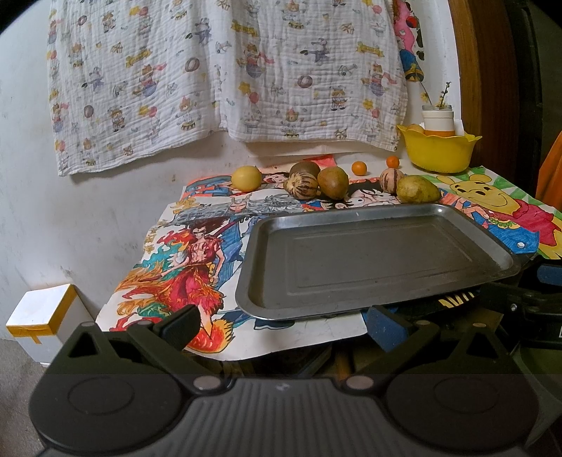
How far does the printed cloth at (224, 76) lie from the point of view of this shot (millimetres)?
474 millimetres
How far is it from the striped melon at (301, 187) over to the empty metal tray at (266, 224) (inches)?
4.3 inches
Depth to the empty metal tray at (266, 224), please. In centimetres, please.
36.9 centimetres
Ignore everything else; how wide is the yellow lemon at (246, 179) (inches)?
2.5 inches
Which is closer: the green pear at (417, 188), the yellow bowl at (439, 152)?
the green pear
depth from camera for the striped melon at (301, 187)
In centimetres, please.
43.6 centimetres
